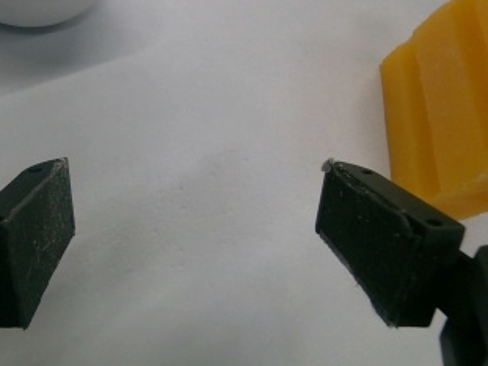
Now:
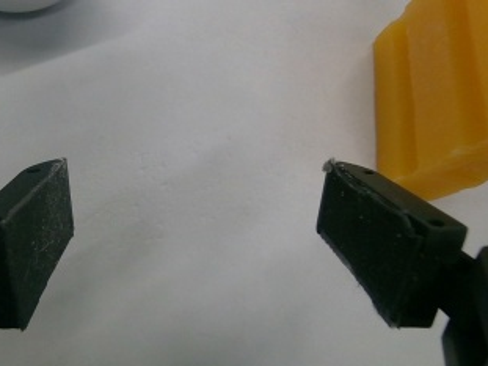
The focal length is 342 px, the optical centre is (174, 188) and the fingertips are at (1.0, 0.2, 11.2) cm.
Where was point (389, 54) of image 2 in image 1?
[399, 77]
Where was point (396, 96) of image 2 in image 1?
[409, 119]
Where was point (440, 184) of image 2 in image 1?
[461, 208]
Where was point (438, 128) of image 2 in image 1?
[461, 151]
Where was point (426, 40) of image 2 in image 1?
[439, 64]
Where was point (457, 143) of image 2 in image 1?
[483, 168]
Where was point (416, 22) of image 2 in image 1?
[426, 46]
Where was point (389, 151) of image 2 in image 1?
[407, 173]
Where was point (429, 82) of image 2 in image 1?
[446, 106]
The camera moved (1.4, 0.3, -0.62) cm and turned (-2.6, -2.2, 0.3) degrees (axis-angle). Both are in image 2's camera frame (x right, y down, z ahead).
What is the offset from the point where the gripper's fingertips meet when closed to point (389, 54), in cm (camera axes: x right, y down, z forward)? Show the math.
Same point in image 1: (399, 77)
Lens distortion: small
Without the rotation = (399, 77) rotated by (2.6, 2.2, -0.3) degrees = (422, 55)
Disparity in x = 422 - 389 = 33 px
Pixels from centre = 422 - 174 = 248 px
Depth = (focal length · move right - pixels from centre · move ahead) / disparity = (342 · 1.4 - 248 · (-0.62)) / 33 = (478.8 - (-153.76)) / 33 = 632.56 / 33 = 19.2 cm
Right of the camera ≈ 12.2 cm
Down from the camera ≈ -7.6 cm
From the fingertips = (right, down, depth) - fingertips = (12.2, -7.6, 19.2) - (1.0, 0.2, 11.2) = (11.2, -7.8, 8.0) cm
Between the fingers? no
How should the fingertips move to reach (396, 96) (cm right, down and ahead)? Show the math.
Same point in image 1: (409, 119)
Lens distortion: small
Without the rotation = (409, 119) rotated by (2.6, 2.2, -0.3) degrees = (431, 99)
Disparity in x = 431 - 396 = 35 px
Pixels from centre = 431 - 174 = 257 px
Depth = (focal length · move right - pixels from centre · move ahead) / disparity = (342 · 1.4 - 257 · (-0.62)) / 35 = (478.8 - (-159.34)) / 35 = 638.14 / 35 = 18.2 cm
Right of the camera = (x - centre x) · depth / focal length = (396 - 174) · 18.2 / 342 = 11.8 cm
Down from the camera = (y - centre y) · depth / focal length = (96 - 188) · 18.2 / 342 = -4.9 cm
From the fingertips = (right, down, depth) - fingertips = (11.8, -4.9, 18.2) - (1.0, 0.2, 11.2) = (10.8, -5.1, 7.0) cm
Between the fingers? no
